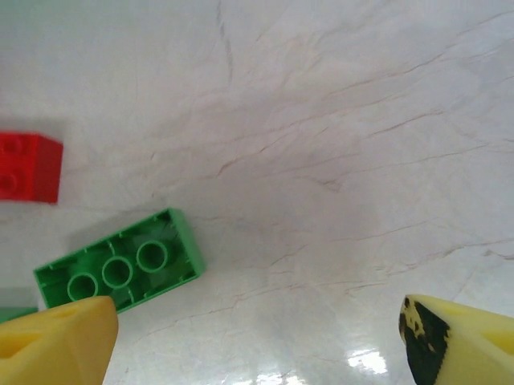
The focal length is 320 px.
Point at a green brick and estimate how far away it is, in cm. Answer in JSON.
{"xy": [152, 257], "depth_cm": 14.0}
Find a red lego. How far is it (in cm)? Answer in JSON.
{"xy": [30, 156], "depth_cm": 13.9}
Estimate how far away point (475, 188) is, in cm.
15.0
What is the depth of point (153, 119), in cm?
15.9
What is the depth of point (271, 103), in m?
0.158
